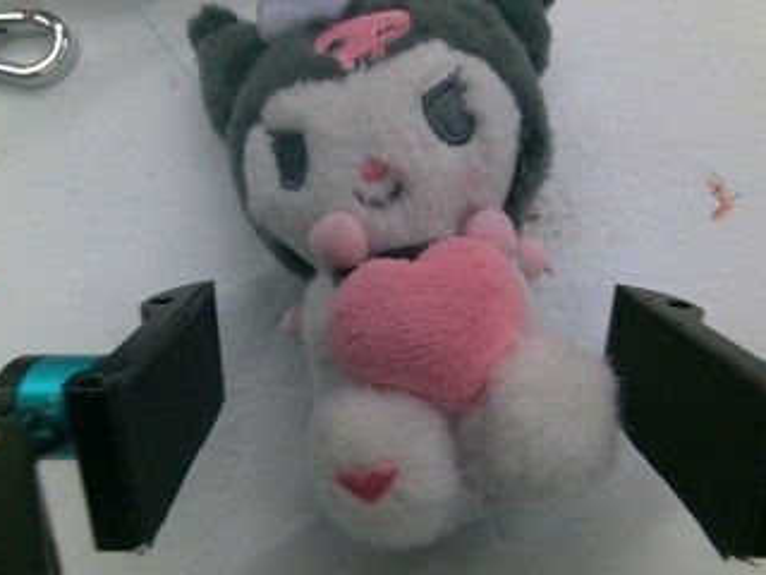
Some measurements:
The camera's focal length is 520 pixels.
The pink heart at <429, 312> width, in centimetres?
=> 2.7 centimetres
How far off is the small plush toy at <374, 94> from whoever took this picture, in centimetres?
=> 8.7 centimetres
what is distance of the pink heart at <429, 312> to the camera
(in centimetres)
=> 7.5 centimetres
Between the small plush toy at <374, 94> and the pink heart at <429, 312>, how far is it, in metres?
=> 0.039 metres
